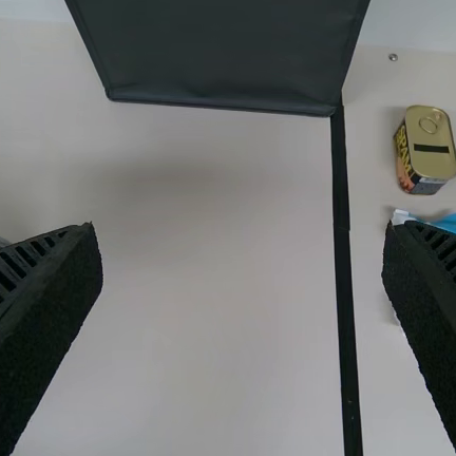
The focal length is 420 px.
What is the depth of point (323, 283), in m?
0.445
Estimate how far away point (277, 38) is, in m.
0.433
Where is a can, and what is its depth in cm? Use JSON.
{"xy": [426, 165], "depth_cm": 46.2}
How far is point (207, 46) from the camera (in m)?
0.448
